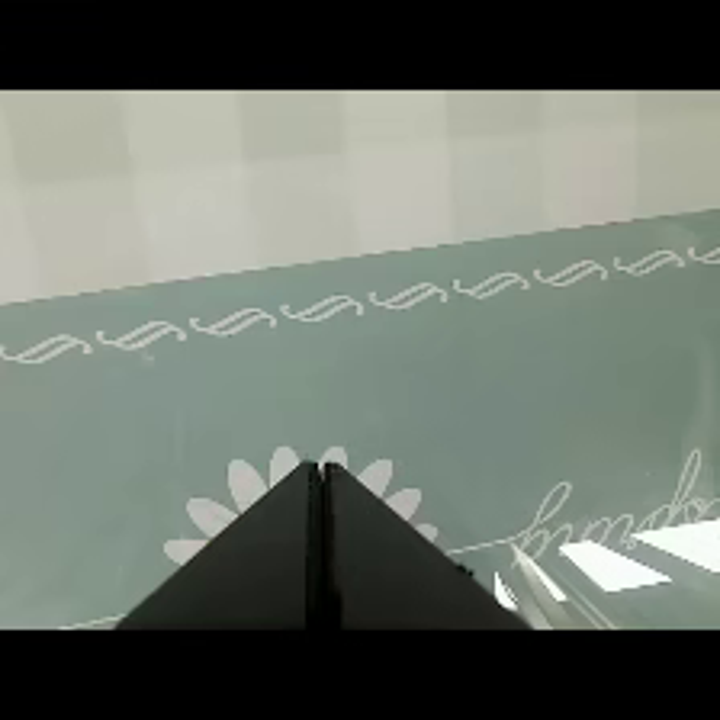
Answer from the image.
Prompt: What's the distance to pixel (x=573, y=233) from the camera position? Use cm. Tell me briefly.
Response: The image puts pixel (x=573, y=233) at a depth of 31.5 cm.

Prompt: What's the length of the vector from pixel (x=663, y=117) to pixel (x=573, y=233)? Use cm. Use a full sentence.
Response: The real-world distance between pixel (x=663, y=117) and pixel (x=573, y=233) is approximately 5.8 cm.

Prompt: How far is pixel (x=512, y=351) to pixel (x=133, y=557)? Use cm. Tell me briefly.
Response: The straight-line distance between pixel (x=512, y=351) and pixel (x=133, y=557) is 17.5 cm.

